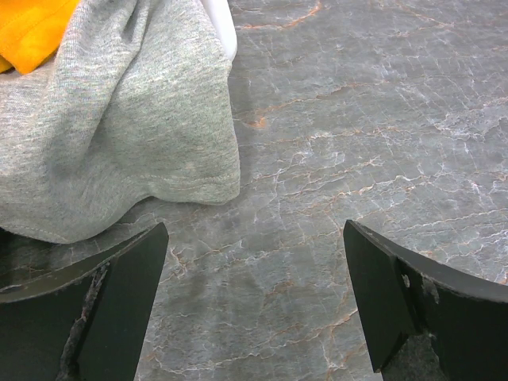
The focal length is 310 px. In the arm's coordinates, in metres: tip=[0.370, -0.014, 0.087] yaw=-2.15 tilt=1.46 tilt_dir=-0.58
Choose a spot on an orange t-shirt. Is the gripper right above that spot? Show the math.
Orange t-shirt: pixel (32, 24)
Where the gripper would land: (252, 279)
Gap right in the picture: about -0.112 m
Gap up in the picture: about 0.088 m
Picture right, in the arm's axes = (cos(yaw), sin(yaw)) = (cos(-2.15), sin(-2.15)) = (-0.547, -0.837)
Picture up, in the arm's axes = (-sin(yaw), cos(yaw)) = (0.837, -0.547)
Move = gap right * picture right + gap up * picture up = -0.112 * (-0.547, -0.837) + 0.088 * (0.837, -0.547) = (0.135, 0.046) m
Target = tip + move = (0.370, -0.014) + (0.135, 0.046) = (0.505, 0.032) m
Length of the move = sqrt(0.135^2 + 0.046^2) = 0.143 m
Lined up (within 0.02 m)? 0.143 >= 0.02, so no
